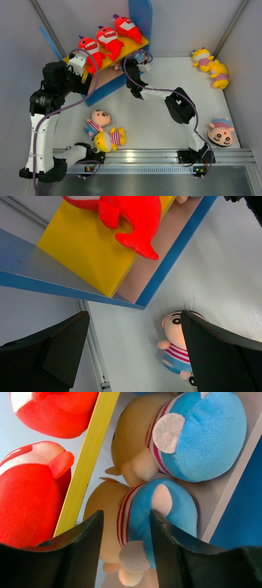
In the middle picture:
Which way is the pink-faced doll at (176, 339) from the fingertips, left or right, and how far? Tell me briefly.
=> 10.5 cm to the right, roughly.
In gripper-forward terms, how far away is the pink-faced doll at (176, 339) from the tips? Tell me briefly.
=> 8.9 cm or so.
